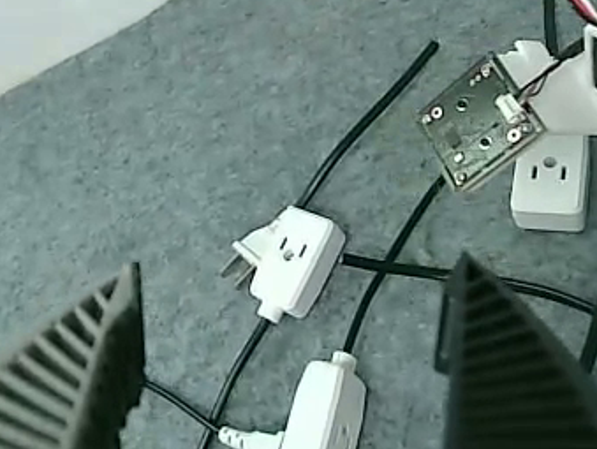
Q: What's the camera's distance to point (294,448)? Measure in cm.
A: around 33.9 centimetres
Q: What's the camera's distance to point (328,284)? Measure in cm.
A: around 40.5 centimetres
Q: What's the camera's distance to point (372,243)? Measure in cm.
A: around 40.7 centimetres
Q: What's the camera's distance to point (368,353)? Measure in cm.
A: around 37.9 centimetres
